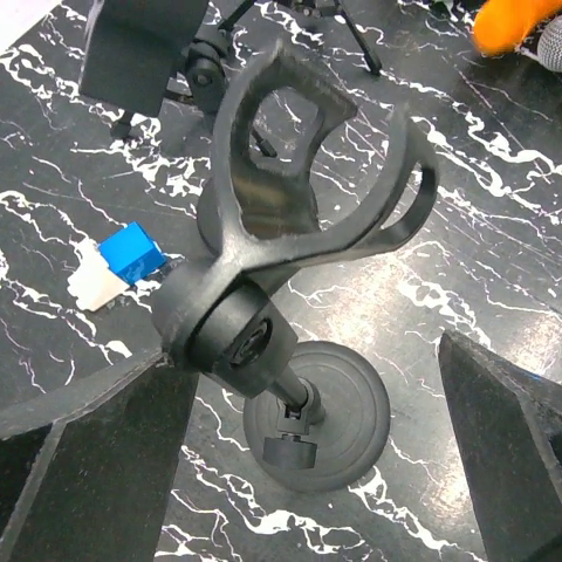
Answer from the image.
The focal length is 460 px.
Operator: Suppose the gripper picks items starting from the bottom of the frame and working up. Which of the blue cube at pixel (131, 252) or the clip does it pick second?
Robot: The blue cube.
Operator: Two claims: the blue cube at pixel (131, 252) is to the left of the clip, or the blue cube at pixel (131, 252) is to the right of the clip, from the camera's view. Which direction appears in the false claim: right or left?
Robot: Right.
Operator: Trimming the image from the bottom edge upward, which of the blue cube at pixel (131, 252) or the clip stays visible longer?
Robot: The blue cube.
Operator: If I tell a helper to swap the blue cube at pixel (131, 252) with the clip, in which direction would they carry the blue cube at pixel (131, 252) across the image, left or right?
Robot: Right.
